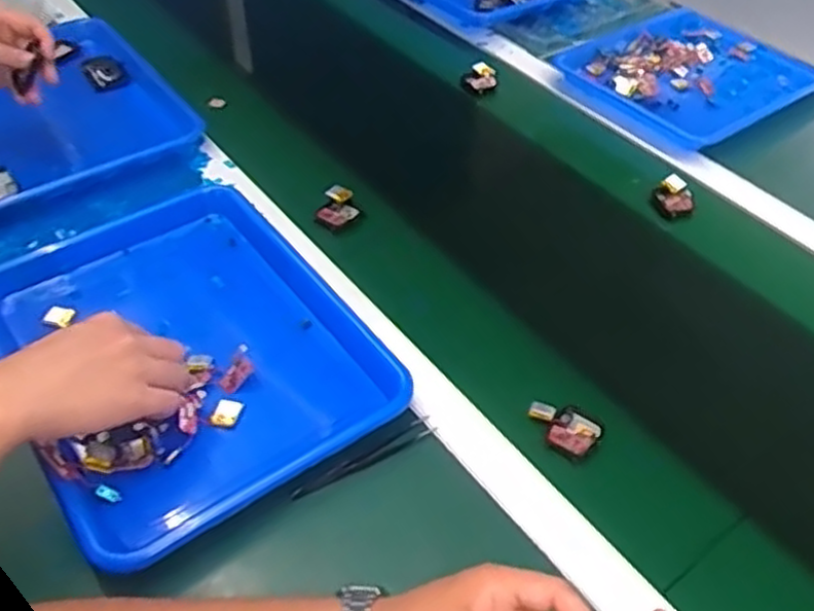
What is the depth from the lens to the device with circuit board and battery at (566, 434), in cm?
60.5
